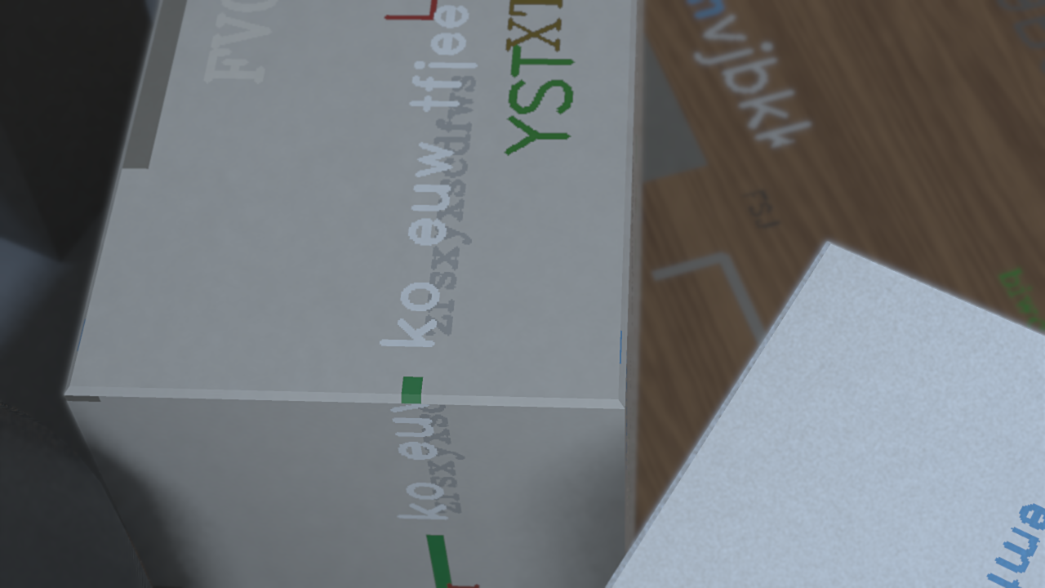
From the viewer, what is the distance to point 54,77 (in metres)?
0.427

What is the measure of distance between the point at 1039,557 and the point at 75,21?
1.007 feet

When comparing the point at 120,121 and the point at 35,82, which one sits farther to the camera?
the point at 120,121

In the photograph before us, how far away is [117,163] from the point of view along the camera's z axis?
46.6 centimetres

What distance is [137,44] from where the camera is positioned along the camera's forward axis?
0.454m

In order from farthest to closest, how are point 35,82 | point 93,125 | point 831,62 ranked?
1. point 831,62
2. point 93,125
3. point 35,82

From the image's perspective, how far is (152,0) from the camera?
51.1 centimetres

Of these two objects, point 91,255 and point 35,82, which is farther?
point 91,255

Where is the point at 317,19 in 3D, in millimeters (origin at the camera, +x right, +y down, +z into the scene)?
(-28, -37, 245)

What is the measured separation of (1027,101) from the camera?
19.19 inches

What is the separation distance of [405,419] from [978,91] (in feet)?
1.043

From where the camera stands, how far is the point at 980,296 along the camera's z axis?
0.451 meters

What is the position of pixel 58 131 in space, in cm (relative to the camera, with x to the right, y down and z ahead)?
(-11.2, -3.9, 43.6)

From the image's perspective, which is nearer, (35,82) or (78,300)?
(35,82)

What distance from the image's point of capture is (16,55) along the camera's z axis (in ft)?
1.347

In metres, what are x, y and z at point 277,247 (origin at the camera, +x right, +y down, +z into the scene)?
(-0.030, -0.006, 0.223)

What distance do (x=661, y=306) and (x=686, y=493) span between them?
27.0 centimetres

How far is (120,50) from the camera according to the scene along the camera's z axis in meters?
0.448

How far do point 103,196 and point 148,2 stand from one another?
7.4cm

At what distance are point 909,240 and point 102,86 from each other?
20.7cm

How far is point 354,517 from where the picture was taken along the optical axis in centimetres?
23.3

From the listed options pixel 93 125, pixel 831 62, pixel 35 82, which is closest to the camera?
pixel 35 82

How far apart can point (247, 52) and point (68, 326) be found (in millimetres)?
221
